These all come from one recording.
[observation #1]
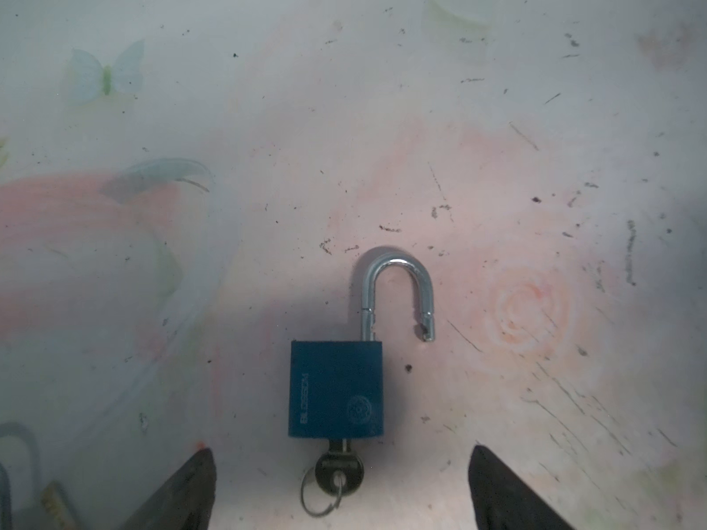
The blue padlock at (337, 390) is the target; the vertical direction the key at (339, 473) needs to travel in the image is up.
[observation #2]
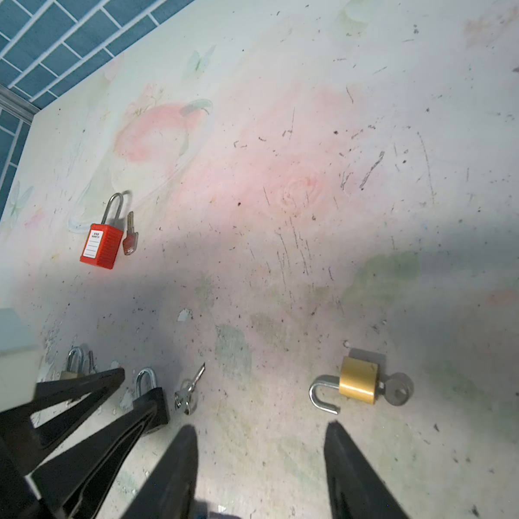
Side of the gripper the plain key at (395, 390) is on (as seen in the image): right
